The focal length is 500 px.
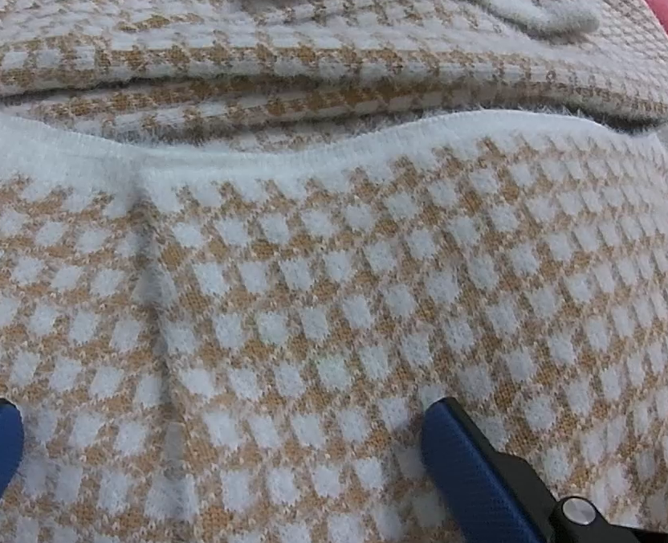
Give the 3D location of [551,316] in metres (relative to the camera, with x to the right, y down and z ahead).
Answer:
(0.054, 0.011, 0.113)

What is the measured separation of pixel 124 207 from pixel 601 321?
5.06 inches

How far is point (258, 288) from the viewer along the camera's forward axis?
11.4 centimetres

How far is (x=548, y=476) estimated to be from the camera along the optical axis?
0.316ft

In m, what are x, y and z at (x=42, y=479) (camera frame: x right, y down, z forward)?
(-0.059, 0.045, 0.085)

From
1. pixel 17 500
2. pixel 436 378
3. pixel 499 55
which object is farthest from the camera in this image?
pixel 499 55

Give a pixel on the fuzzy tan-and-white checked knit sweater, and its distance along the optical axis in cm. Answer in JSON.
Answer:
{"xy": [263, 309], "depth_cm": 11.3}

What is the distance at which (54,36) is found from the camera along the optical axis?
12.4 centimetres

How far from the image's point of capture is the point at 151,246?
11.4cm

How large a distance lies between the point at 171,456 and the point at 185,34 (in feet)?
0.40

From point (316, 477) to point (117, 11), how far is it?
0.16 metres

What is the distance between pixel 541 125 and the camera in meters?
0.14

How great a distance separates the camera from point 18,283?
0.339ft

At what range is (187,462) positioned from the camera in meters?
0.09

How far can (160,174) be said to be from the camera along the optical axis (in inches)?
4.77

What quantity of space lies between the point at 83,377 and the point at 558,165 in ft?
0.46

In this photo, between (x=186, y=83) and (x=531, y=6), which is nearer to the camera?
(x=186, y=83)

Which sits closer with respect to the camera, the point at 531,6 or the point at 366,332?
the point at 366,332
